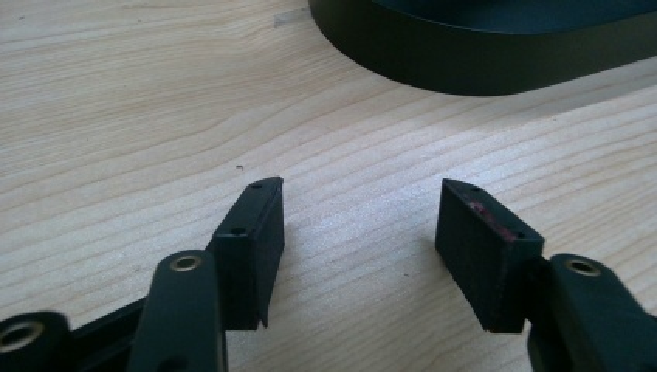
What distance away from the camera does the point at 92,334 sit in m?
0.06

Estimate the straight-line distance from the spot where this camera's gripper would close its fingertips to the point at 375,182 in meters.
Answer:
0.01

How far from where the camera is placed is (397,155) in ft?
0.41

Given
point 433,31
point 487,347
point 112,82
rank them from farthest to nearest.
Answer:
1. point 112,82
2. point 433,31
3. point 487,347

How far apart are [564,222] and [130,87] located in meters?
0.18

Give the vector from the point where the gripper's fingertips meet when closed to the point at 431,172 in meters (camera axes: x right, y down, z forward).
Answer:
(0.028, -0.012, 0.009)

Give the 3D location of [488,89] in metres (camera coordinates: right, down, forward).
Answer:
(0.066, -0.040, 0.139)

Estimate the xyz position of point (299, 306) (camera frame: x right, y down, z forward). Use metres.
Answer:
(-0.008, 0.035, 0.098)

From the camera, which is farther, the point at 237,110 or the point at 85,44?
the point at 85,44

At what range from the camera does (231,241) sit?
0.222 ft

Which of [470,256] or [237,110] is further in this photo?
[237,110]

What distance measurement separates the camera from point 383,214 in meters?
0.11

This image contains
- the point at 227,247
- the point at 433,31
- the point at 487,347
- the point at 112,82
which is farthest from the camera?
the point at 112,82

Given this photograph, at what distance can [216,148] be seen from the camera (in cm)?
12.7

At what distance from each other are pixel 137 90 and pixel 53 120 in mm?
33

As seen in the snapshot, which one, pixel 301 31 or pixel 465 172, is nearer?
pixel 465 172

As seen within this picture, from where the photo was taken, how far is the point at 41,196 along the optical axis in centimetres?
11.6

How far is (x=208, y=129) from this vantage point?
13.2 centimetres

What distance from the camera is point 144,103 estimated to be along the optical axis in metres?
0.14

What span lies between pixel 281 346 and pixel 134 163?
8.5 cm

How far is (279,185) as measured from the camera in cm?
9.3

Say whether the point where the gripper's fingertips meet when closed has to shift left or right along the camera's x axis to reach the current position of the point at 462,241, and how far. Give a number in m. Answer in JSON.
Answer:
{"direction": "right", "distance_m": 0.023}

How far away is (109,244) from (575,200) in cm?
15.8

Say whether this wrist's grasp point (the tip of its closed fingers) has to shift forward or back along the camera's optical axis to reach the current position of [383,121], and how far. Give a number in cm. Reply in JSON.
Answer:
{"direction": "forward", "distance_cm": 2.1}

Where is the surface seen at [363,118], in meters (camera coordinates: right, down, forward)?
(0.014, -0.027, 0.135)

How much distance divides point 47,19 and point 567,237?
0.815 feet
